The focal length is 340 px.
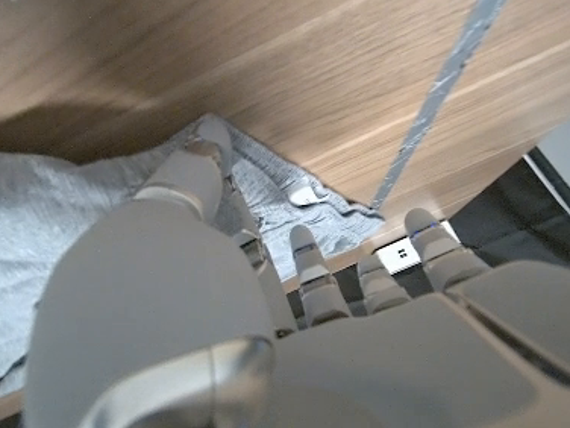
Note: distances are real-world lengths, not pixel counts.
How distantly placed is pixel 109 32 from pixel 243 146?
3.44 inches

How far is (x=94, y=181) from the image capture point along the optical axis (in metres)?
0.132

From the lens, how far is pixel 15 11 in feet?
0.307

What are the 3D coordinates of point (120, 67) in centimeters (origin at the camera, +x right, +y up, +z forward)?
(-6.4, 5.2, 12.6)

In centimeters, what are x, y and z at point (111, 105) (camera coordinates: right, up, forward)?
(-7.4, 4.2, 13.6)

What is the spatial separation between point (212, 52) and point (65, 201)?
8.4cm

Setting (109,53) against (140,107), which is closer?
(109,53)

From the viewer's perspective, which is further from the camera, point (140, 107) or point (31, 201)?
point (140, 107)

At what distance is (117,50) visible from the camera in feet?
0.394

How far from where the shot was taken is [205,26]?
13.3 cm

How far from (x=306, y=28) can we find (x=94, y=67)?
9.4 cm

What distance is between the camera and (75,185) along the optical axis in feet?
0.419

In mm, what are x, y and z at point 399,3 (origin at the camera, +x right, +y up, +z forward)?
(52, 91, 179)

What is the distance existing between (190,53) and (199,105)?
28 mm

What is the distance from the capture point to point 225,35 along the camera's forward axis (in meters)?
0.142

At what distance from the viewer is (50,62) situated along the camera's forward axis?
11.0 centimetres

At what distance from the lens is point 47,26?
3.99 inches

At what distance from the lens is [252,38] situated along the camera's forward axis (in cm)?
15.1

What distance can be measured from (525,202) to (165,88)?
78.0cm
